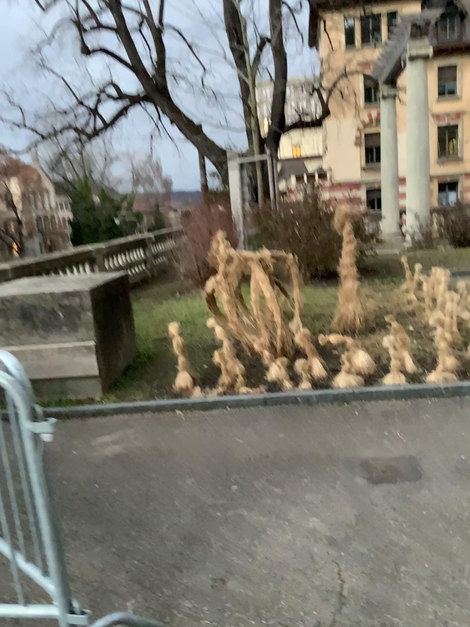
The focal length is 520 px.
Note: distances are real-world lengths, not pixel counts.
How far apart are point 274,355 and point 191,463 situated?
4.97 feet

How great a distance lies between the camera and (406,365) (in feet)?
13.2

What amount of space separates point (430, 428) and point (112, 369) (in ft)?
8.90

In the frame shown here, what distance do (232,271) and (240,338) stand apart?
0.63 meters

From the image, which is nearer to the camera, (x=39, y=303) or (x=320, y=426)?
(x=320, y=426)

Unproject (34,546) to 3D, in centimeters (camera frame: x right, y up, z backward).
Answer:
(-69, -83, -180)

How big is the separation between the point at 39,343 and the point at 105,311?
61 cm

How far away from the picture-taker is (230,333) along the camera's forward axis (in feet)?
15.6

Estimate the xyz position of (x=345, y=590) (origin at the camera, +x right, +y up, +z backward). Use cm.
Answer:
(43, -109, -200)

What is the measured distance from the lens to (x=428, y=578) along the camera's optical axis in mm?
2018

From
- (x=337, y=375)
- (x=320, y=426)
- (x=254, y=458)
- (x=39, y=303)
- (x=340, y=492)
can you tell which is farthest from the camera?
(x=39, y=303)

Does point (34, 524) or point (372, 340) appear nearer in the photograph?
point (34, 524)

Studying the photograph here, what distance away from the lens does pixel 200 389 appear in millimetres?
4355

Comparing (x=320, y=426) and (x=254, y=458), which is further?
(x=320, y=426)

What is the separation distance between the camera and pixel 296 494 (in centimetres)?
272

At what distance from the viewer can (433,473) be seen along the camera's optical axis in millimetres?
2801

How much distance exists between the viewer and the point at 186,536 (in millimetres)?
2445

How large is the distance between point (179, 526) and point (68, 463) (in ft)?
3.75

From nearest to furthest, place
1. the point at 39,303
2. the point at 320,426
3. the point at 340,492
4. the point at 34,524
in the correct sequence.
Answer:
the point at 34,524 → the point at 340,492 → the point at 320,426 → the point at 39,303

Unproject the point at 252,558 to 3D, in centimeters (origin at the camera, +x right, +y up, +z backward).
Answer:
(8, -109, -224)

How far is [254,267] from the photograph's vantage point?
186 inches

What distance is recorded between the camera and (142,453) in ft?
11.1

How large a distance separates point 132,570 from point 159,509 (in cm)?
47
